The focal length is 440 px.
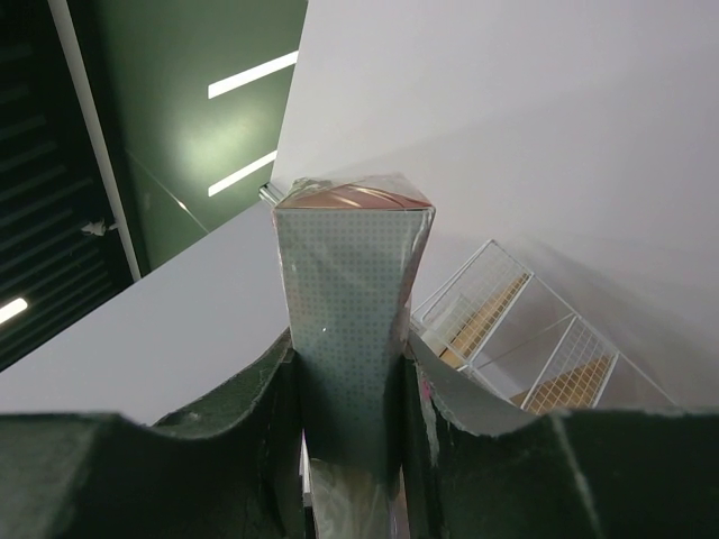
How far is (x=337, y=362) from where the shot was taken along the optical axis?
11.2cm

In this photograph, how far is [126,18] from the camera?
1505mm

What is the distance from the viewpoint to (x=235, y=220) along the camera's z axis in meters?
1.009

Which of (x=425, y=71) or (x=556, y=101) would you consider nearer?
(x=556, y=101)

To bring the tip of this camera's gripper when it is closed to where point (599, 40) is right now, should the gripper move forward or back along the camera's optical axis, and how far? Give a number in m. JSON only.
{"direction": "forward", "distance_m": 0.308}

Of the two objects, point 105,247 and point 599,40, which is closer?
point 599,40

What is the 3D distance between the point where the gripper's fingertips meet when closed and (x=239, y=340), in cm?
78.1

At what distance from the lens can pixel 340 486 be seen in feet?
0.417

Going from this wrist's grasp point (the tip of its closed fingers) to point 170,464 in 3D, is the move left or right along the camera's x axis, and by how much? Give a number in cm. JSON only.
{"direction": "left", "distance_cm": 1.6}

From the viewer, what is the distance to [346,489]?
0.127 metres

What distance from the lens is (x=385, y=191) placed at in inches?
4.47

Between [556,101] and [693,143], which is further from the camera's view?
[556,101]

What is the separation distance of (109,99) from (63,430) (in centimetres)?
224.6

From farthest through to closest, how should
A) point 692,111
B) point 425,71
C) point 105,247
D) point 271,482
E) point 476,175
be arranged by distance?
point 105,247
point 476,175
point 425,71
point 692,111
point 271,482

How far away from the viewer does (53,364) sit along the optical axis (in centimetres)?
77.5

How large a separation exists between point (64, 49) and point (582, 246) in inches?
78.13

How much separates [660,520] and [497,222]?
2.258ft

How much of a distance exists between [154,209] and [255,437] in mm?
2546

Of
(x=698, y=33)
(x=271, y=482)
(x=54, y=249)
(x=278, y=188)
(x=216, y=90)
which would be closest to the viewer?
(x=271, y=482)

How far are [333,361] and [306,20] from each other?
732 mm

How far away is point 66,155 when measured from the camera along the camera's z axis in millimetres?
2001

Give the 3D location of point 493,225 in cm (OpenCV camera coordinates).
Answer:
(21.4, -7.2, 69.0)

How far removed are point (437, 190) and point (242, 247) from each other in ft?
1.551

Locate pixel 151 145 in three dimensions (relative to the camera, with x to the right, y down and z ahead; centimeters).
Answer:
(-90.9, -55.1, 191.8)

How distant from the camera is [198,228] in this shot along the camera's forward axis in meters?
2.142

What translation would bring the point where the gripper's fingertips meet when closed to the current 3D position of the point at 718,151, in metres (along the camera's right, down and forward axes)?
(0.368, -0.142, 0.292)

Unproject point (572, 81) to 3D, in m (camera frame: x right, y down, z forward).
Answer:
(0.245, -0.216, 0.496)
